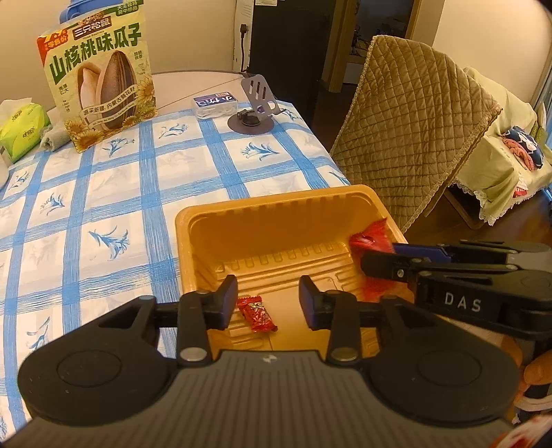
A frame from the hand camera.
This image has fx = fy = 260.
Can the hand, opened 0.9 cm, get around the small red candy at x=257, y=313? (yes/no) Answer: no
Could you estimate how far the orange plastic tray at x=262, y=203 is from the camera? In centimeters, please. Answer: 24.9
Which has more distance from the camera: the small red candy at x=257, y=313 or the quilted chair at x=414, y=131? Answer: quilted chair
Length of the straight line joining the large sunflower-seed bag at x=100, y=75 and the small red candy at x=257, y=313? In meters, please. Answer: 0.446
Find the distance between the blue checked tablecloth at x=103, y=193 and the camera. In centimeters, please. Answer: 32.5
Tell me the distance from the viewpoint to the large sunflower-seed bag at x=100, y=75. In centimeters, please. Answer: 32.3
